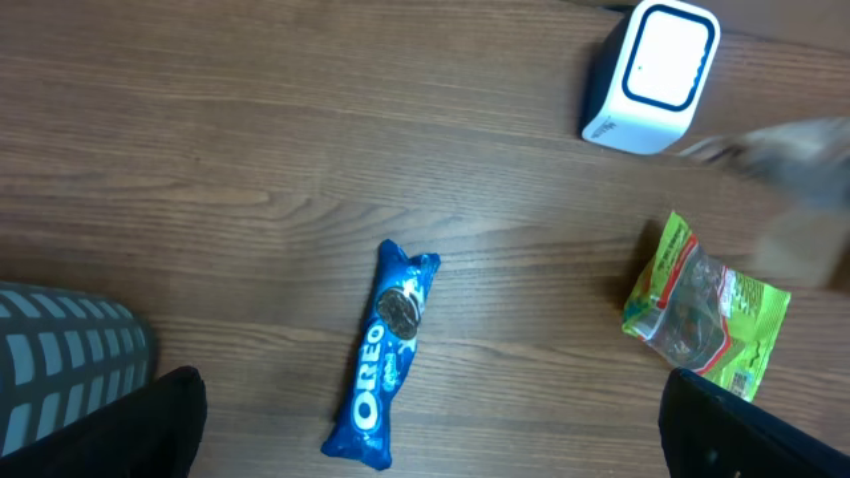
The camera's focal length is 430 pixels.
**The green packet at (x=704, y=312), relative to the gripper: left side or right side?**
Right, judging by the image.

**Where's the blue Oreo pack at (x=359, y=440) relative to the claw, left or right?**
I'm going with left.

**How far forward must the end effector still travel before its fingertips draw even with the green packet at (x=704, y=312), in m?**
Roughly 0.270 m ahead of the tips.

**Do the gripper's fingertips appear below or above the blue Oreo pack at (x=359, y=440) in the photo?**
The gripper's fingertips appear above the blue Oreo pack at (x=359, y=440) in the photo.

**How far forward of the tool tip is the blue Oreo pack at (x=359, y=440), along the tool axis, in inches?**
Looks like 7.0 in.

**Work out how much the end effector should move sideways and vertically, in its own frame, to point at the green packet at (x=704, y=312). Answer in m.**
Go 0.268 m to the right and 0.172 m down.

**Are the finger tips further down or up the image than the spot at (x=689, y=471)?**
The finger tips are further up in the image.

